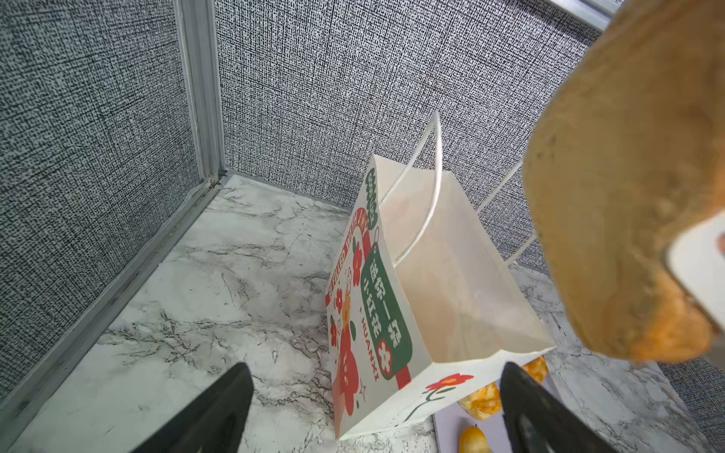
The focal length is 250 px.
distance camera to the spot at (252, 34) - 17.0 inches
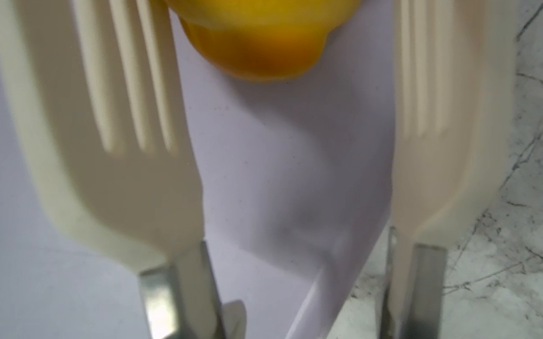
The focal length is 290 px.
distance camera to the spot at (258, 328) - 5.0 inches
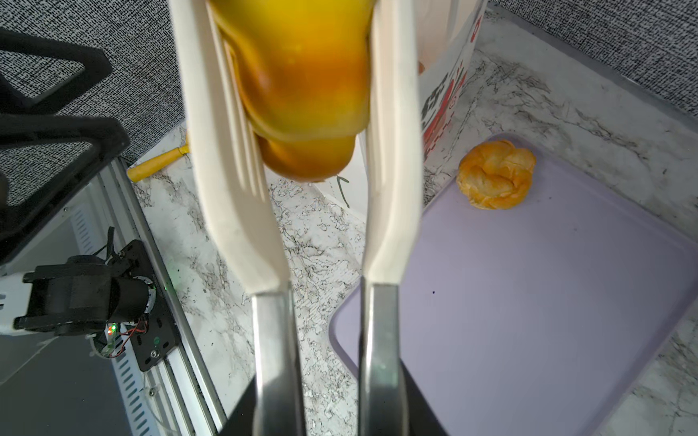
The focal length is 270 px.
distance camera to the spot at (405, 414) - 2.5 inches
